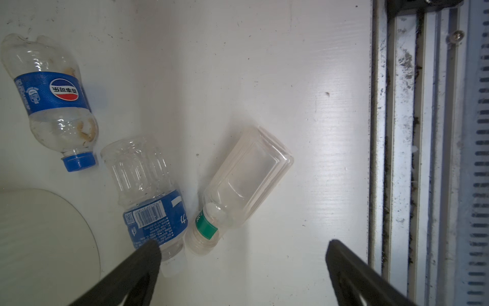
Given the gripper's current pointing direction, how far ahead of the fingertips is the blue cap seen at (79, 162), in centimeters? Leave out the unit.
13.5
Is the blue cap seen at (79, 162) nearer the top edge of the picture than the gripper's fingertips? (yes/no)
yes
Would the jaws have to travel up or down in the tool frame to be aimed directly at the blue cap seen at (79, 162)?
down
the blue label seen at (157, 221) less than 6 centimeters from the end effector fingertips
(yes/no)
no
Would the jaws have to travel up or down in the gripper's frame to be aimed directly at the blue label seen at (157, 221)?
down
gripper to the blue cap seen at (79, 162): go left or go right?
left
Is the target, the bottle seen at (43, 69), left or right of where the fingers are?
left
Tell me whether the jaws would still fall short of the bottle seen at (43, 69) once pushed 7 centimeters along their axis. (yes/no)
yes
